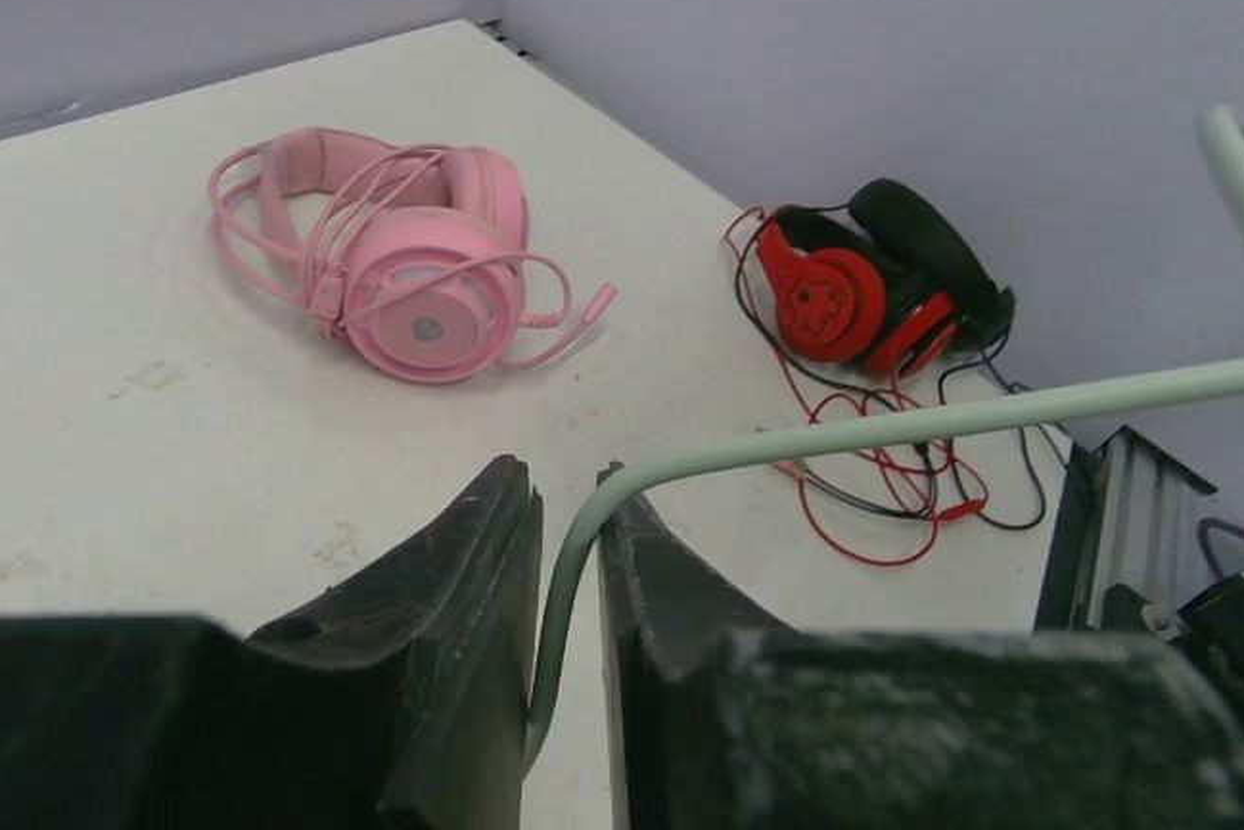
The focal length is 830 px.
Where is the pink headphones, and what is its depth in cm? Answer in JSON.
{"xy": [405, 269], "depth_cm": 44.2}
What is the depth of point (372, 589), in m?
0.086
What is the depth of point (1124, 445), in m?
0.740
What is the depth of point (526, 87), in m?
0.790
